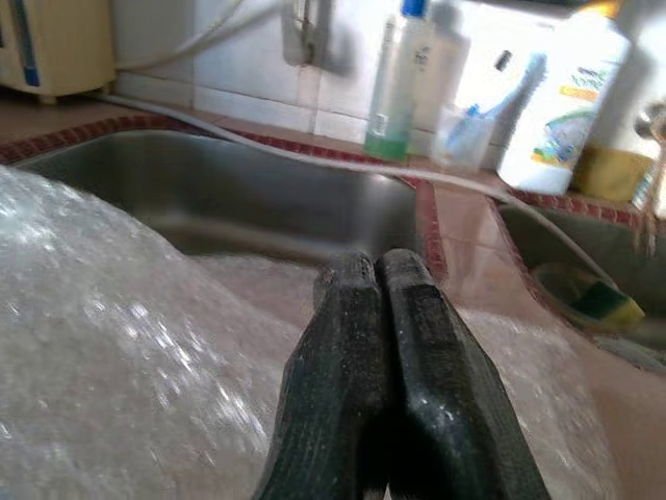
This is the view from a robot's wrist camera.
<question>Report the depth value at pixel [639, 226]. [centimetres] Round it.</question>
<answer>About 55 centimetres.</answer>
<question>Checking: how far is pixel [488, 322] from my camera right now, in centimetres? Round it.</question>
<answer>About 24 centimetres.</answer>
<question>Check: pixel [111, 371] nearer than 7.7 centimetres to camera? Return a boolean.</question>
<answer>False</answer>
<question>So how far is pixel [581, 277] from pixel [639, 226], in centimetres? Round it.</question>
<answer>About 10 centimetres.</answer>
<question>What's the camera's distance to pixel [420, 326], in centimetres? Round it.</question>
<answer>About 7 centimetres.</answer>
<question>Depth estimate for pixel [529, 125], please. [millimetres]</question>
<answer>About 530 millimetres.</answer>
